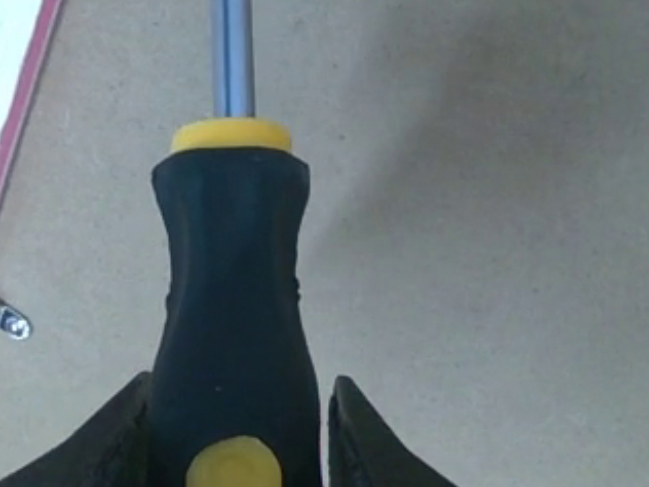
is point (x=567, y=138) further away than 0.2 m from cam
Nope
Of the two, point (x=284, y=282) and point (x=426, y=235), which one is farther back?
Point (x=426, y=235) is the farther one.
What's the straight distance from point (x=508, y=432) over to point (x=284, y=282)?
It comes to 0.102 m.
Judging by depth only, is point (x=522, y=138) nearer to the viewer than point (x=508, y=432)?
Yep
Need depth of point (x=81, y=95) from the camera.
About 0.192 m from the camera.
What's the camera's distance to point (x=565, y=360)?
Roughly 0.189 m from the viewpoint.
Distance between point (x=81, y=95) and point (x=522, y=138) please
Straight line: 0.094 m.
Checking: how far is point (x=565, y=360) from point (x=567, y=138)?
Roughly 0.049 m.
